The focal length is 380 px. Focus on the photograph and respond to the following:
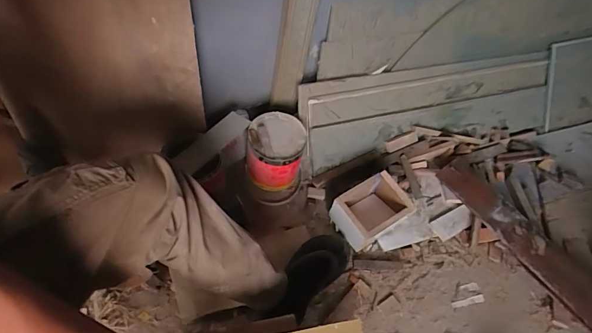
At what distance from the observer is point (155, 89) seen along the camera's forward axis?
2.744 ft

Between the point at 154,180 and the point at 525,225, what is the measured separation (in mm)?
990

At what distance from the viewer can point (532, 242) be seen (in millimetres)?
1041

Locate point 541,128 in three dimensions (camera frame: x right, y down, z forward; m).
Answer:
(0.836, -0.130, 1.347)

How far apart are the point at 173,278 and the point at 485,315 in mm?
744

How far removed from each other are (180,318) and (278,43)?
0.685m

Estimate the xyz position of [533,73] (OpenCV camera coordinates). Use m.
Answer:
(0.777, -0.306, 1.292)

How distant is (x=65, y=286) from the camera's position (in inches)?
17.96

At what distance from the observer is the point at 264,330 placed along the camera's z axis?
0.626 meters

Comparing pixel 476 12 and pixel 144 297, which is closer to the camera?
pixel 144 297

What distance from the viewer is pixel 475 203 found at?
108.9 centimetres

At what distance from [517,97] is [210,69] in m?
0.984

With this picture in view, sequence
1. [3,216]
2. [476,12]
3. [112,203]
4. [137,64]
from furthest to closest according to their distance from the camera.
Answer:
1. [476,12]
2. [137,64]
3. [112,203]
4. [3,216]

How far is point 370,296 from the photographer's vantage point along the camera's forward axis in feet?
3.052

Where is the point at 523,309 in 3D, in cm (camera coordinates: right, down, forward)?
(55.3, 34.8, 97.4)

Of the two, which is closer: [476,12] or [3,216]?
[3,216]

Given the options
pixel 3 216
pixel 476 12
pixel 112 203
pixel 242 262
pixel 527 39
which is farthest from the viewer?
pixel 527 39

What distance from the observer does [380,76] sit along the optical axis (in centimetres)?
110.0

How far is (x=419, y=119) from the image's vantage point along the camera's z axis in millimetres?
1176

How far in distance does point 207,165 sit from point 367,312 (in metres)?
0.504

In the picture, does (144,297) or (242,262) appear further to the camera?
(144,297)

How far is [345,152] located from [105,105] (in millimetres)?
642

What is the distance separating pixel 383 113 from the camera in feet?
3.700
